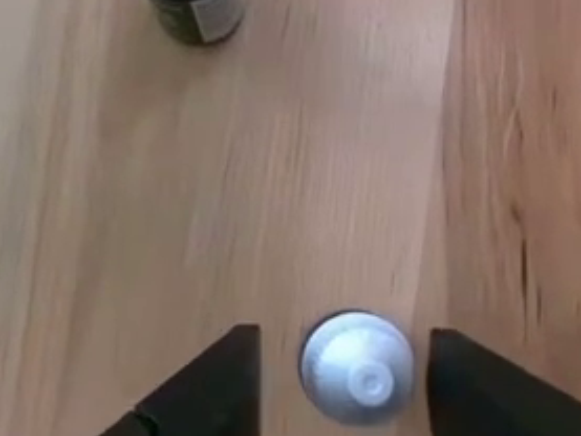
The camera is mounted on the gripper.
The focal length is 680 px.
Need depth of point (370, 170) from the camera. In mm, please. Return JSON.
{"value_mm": 139}
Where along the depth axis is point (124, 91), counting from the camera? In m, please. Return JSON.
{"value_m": 0.142}
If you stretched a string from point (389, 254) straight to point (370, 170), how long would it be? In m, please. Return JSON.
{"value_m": 0.018}
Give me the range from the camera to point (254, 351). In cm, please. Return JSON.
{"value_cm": 9.7}
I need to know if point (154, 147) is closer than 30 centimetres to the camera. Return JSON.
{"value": true}
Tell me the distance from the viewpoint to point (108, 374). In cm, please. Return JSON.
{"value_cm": 13.4}
